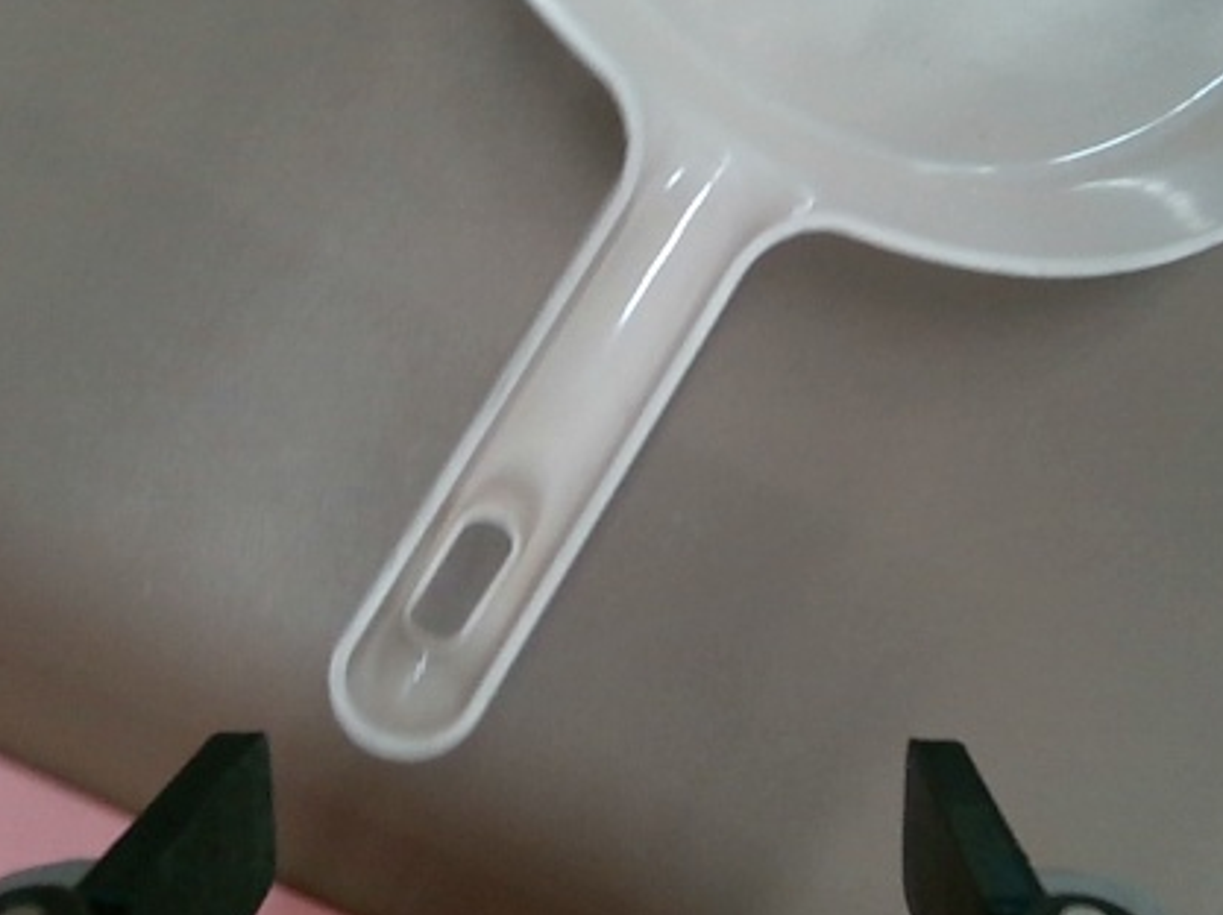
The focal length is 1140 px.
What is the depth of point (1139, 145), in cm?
26.6
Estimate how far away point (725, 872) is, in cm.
33.5
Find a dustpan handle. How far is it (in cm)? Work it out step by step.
Position in the image: (435, 634)
Endpoints: (356, 741), (736, 156)
Apparent size = sqrt((736 - 356)^2 + (741 - 156)^2) = 698 px
Actual size ≈ 13.4 cm
Distance from the camera = focal length * actual size / apparent size = 1140 * 13.4 / 698 = 21.9 cm
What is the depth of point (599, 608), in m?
0.310
